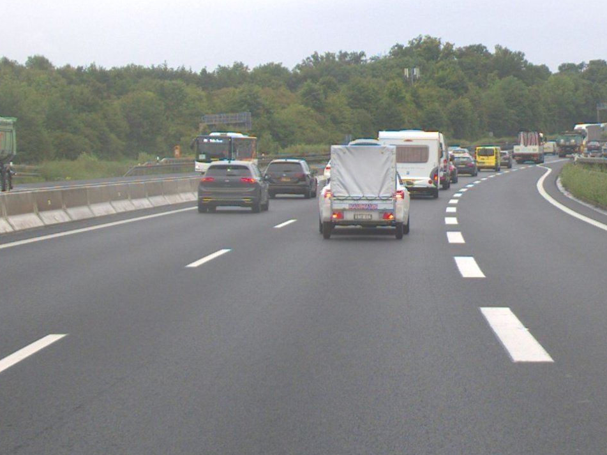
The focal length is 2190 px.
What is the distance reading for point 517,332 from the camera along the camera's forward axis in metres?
19.3

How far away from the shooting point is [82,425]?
1252 cm

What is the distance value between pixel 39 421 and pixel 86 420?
0.27 meters

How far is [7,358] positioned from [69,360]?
1.60ft

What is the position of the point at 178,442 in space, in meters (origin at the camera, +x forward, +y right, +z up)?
(11.86, -0.67, -1.15)

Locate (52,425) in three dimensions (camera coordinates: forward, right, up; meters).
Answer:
(12.58, -1.44, -1.13)

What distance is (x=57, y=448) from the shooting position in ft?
38.4

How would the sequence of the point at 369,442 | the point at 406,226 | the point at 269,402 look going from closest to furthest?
the point at 369,442
the point at 269,402
the point at 406,226

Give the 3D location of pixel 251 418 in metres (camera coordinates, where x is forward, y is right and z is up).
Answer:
(12.78, -0.30, -1.10)

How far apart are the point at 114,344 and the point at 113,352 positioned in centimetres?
84

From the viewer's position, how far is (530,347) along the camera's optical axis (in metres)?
17.8

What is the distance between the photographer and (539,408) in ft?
43.7

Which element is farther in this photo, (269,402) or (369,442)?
(269,402)

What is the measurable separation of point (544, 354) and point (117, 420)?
16.6 feet

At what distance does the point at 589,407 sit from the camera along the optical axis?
13293 mm

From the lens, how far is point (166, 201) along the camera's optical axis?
63.7 m

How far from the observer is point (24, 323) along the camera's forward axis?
20.2 metres

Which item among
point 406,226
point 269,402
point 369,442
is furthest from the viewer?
point 406,226

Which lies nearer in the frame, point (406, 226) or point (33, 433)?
point (33, 433)

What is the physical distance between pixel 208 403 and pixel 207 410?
785mm

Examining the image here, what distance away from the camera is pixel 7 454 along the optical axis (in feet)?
37.9

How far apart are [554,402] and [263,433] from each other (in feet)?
8.00
